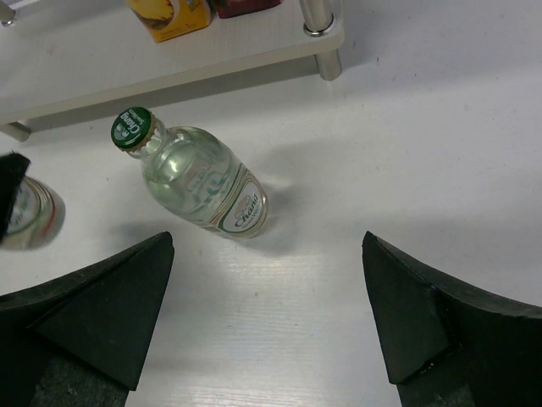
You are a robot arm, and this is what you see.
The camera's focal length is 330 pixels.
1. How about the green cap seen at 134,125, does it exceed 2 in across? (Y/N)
N
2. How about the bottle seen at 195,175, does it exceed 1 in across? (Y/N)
Y
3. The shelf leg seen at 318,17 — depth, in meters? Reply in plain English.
The camera is separated from the shelf leg seen at 318,17 by 0.285 m.
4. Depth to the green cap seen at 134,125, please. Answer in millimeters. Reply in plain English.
The green cap seen at 134,125 is at a depth of 185 mm.
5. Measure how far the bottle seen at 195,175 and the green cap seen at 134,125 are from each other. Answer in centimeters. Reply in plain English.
The distance separating the bottle seen at 195,175 and the green cap seen at 134,125 is roughly 4.9 cm.
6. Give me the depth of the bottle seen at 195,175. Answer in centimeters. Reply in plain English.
The bottle seen at 195,175 sits 21.6 cm from the camera.
